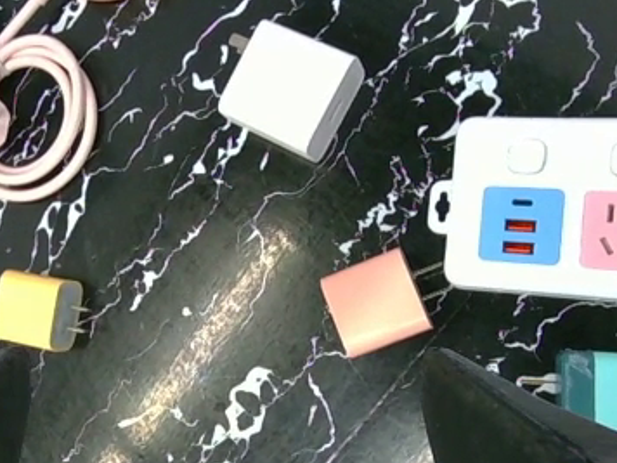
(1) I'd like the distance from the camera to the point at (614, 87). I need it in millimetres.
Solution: around 343 millimetres
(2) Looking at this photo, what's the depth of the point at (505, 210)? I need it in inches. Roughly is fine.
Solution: around 13 inches
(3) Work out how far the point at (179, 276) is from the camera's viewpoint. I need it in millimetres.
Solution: around 385 millimetres
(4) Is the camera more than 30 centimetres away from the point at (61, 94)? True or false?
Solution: true
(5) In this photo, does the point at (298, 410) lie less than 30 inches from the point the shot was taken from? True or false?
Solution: true
